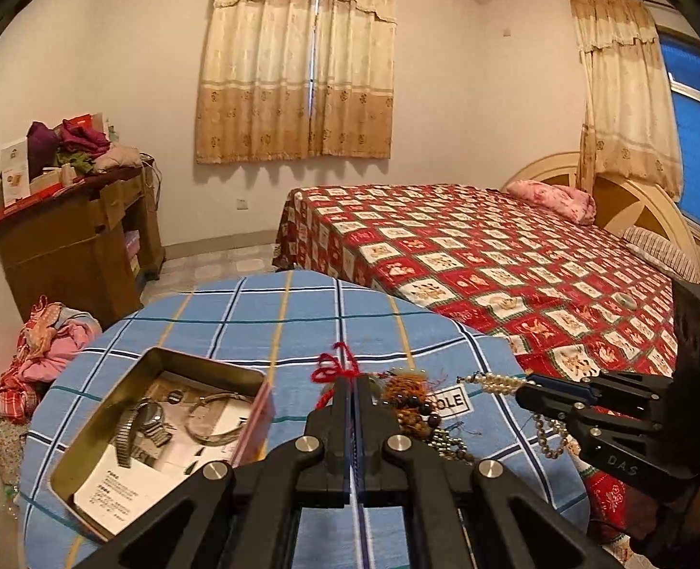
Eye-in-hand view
The surface at 471,135 lies at roughly 2.4 m from the camera.
The surface at 412,247 lies at roughly 0.7 m from the camera.
The surface at 224,221 lies at roughly 2.1 m from the camera.
The surface at 520,112 lies at roughly 1.9 m from the camera.
The surface at 179,129 lies at roughly 1.6 m from the camera.
The surface at 548,277 lies at roughly 0.6 m from the camera.
